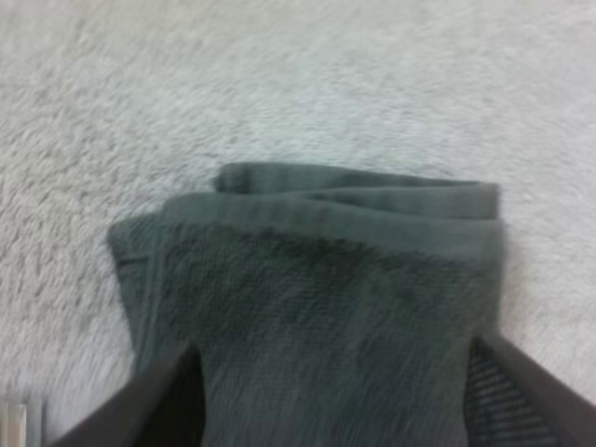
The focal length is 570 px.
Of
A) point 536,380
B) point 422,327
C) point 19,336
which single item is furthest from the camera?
point 19,336

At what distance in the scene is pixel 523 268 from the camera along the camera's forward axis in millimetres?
214

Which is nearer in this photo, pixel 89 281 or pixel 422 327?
pixel 422 327

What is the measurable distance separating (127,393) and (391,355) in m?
0.077

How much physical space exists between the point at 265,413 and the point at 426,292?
0.151 feet

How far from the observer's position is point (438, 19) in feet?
0.698

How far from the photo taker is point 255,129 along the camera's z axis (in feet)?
0.670

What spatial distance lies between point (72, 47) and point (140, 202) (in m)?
0.058

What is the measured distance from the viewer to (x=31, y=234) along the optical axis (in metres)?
0.188

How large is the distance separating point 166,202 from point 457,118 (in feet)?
0.363

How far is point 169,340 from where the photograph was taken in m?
0.129

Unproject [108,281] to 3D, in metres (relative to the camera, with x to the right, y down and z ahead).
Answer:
(-0.067, 0.016, 0.191)

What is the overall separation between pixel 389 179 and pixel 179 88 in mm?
82

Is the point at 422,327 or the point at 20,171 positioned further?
the point at 20,171

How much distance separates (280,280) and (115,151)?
0.312 ft

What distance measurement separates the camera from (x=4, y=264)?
0.187 m

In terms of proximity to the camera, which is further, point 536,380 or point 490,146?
point 490,146

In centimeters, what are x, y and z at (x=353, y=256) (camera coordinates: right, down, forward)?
(1.1, 0.6, 13.7)

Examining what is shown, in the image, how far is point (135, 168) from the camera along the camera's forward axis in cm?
19.5

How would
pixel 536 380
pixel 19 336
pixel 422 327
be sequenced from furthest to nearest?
pixel 19 336 > pixel 422 327 > pixel 536 380

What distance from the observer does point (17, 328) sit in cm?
18.6

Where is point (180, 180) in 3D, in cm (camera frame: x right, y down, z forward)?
(-4.5, -1.8, 19.7)

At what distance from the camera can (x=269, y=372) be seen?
0.129 meters
